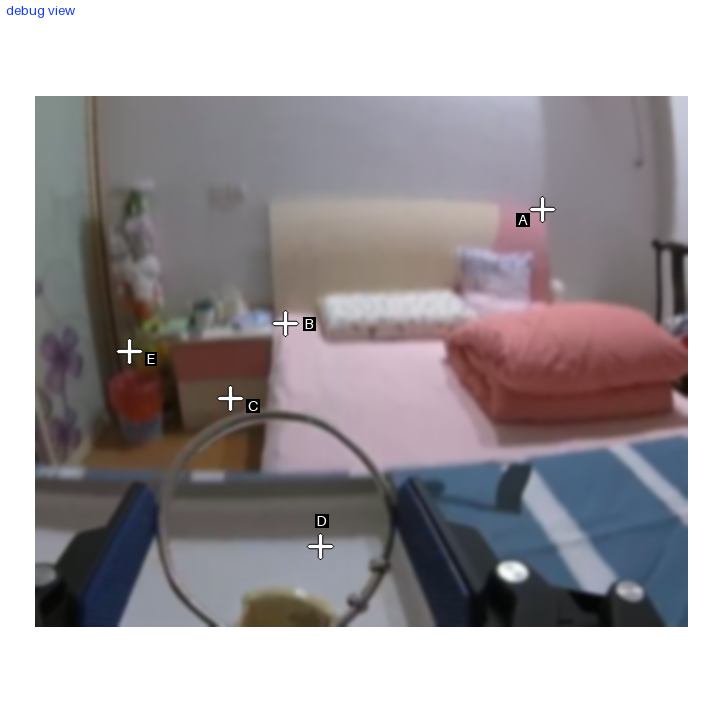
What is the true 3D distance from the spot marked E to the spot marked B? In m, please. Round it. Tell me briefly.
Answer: Around 0.8 metres.
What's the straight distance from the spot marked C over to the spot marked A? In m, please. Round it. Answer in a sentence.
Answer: I'd say 1.9 metres.
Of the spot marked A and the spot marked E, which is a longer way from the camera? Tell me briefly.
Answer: The spot marked A.
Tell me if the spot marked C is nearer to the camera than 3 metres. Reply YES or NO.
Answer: YES
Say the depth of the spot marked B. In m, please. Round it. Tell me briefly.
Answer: 2.0 metres.
